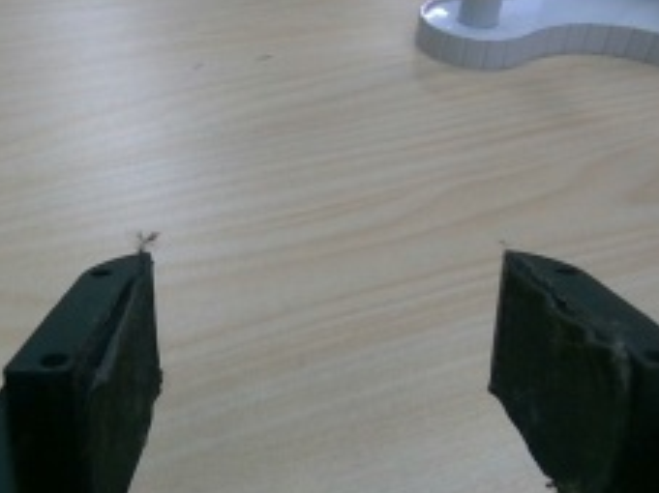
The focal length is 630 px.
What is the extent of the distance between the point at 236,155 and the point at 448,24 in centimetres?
14.0

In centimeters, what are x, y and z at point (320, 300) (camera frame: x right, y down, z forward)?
(-0.3, 1.6, 19.4)

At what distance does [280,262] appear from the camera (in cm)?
20.4

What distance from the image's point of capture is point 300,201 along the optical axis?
0.229 meters

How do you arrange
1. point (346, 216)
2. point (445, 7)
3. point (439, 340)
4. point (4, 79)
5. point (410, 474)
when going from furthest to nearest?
point (445, 7), point (4, 79), point (346, 216), point (439, 340), point (410, 474)

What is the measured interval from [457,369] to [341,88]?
0.159 metres

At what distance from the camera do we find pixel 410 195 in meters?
0.235

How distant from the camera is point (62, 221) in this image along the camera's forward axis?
211 millimetres

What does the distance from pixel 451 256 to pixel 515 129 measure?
9.1 cm

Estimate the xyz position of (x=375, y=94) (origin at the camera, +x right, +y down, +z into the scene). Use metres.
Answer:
(0.020, -0.069, 0.289)

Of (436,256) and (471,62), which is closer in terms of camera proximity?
(436,256)

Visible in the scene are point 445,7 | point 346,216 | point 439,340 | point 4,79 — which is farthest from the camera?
point 445,7

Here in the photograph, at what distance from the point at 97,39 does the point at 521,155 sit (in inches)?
8.52

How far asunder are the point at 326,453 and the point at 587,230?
0.130m

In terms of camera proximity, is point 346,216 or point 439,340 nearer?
point 439,340

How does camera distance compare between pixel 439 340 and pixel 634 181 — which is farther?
pixel 634 181

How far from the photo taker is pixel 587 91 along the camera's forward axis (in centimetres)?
30.3

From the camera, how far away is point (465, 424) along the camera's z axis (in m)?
0.166

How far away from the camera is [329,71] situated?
0.304m

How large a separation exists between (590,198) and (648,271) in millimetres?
38

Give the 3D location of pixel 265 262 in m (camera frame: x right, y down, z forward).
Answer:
(-0.021, 0.005, 0.204)

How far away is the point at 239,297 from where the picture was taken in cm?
19.2

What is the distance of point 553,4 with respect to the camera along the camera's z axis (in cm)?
34.0
